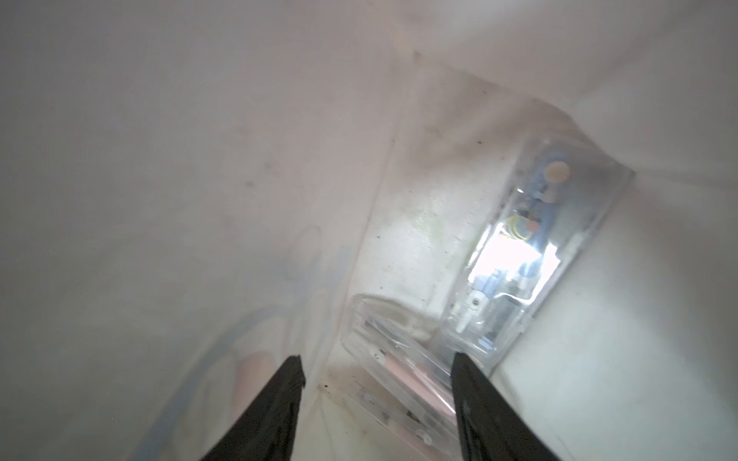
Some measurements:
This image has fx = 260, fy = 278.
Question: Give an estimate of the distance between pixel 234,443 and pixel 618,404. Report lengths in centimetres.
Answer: 18 cm

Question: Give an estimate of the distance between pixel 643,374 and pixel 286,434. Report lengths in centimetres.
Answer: 16 cm

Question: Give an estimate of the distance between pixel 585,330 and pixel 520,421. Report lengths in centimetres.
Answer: 11 cm

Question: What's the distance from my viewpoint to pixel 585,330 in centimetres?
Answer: 14 cm

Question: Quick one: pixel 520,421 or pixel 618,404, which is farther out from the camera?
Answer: Pixel 618,404

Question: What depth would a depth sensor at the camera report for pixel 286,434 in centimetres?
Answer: 8 cm

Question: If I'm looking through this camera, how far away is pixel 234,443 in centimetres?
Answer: 6 cm

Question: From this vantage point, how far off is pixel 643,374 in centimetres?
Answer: 12 cm

